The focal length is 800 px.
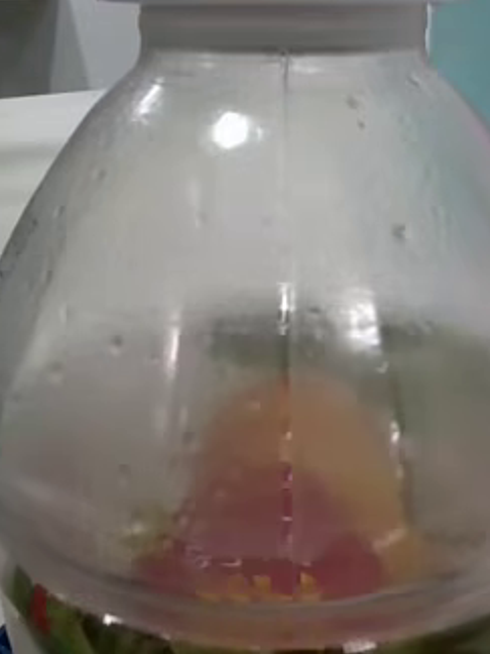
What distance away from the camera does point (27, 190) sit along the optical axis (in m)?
0.651

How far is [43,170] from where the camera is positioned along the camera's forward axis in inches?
27.88

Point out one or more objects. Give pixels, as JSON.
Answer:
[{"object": "bottle", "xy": [289, 416]}]

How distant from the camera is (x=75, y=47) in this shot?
1.658 metres

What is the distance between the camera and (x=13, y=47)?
2039 mm
